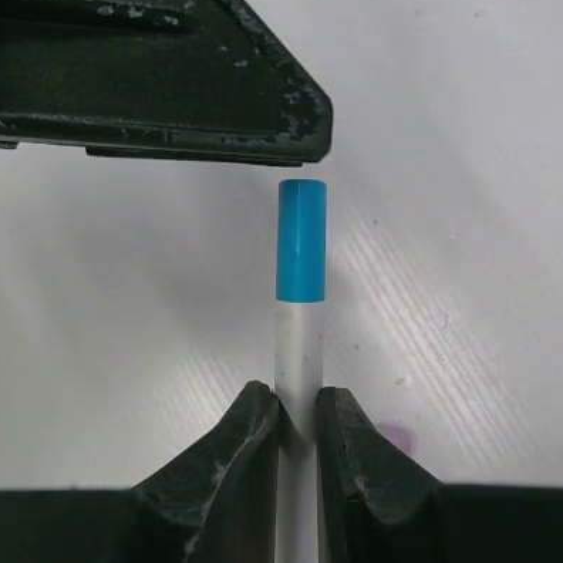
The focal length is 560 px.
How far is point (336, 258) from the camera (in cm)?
30.2
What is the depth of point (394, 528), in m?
0.042
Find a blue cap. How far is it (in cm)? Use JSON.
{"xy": [302, 196], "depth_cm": 13.4}
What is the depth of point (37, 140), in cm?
10.6
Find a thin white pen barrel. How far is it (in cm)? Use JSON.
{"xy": [299, 320], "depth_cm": 13.7}
